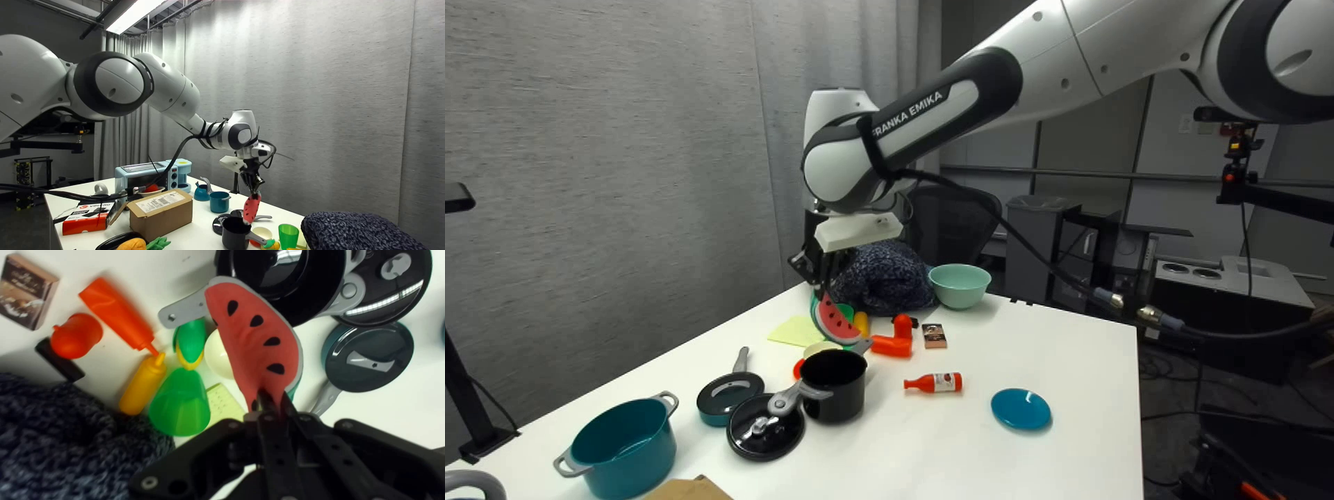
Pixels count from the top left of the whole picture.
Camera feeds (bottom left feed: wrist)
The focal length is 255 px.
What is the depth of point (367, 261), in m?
0.286
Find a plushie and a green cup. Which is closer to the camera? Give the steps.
Plushie: pixel (260, 333), depth ≈ 18.2 cm
Green cup: pixel (181, 402), depth ≈ 38.1 cm
Depths: 18.2 < 38.1
Answer: plushie
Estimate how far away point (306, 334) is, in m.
0.351
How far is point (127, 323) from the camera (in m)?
0.307
